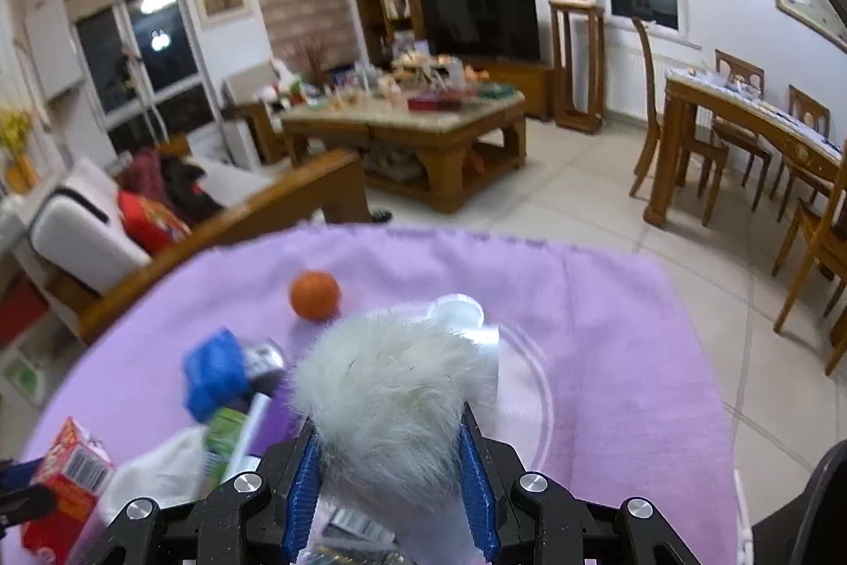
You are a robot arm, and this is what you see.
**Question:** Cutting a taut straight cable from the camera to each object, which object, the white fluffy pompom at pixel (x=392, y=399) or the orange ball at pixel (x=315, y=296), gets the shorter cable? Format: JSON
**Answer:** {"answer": "the white fluffy pompom"}

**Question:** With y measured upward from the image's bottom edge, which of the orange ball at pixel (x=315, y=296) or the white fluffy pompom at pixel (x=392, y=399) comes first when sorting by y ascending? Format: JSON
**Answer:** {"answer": "the white fluffy pompom"}

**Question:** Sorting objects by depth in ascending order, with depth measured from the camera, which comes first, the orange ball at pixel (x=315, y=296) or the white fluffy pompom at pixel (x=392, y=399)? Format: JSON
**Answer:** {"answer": "the white fluffy pompom"}

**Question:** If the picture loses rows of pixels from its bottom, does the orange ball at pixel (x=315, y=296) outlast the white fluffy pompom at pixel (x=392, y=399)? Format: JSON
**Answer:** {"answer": "yes"}

